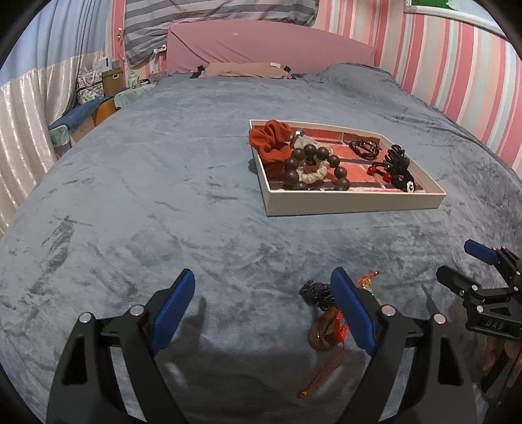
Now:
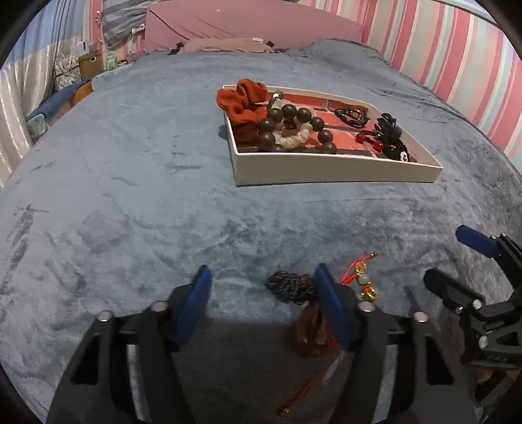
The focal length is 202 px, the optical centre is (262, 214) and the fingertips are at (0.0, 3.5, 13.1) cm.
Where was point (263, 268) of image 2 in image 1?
[289, 281]
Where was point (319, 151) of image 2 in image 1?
[335, 187]
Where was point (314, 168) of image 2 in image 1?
[331, 202]
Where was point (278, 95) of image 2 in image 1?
[300, 133]
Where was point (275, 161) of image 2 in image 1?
[300, 198]
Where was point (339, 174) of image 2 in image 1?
[351, 206]
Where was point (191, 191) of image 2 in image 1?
[230, 219]
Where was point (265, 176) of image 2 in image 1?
[291, 209]
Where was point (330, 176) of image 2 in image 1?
[343, 208]
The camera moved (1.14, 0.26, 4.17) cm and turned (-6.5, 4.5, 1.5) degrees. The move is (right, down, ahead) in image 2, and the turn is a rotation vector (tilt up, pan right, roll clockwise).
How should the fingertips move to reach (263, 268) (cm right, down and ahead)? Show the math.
In image 1: (289, 281)
Lens distortion: too large to triangulate
Depth by eye ~ 13.2 cm
Right of the camera ~ 0.1 cm
Down from the camera ~ 3.7 cm
From the fingertips = (right, down, depth) - fingertips = (0.1, 3.7, 13.2) - (0.0, 3.5, 13.1) = (0.1, 0.2, 0.1) cm
Is that point where the fingertips would close? yes
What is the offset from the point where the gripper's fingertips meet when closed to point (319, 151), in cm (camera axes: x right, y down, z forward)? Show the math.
In image 1: (335, 187)
Lens distortion: too large to triangulate
Depth by eye ~ 21.9 cm
Right of the camera ~ 6.7 cm
Down from the camera ~ -7.2 cm
From the fingertips = (right, down, depth) - fingertips = (6.7, -7.2, 21.9) - (0.0, 3.5, 13.1) = (6.7, -10.7, 8.8) cm
Is that point where the fingertips would close? no
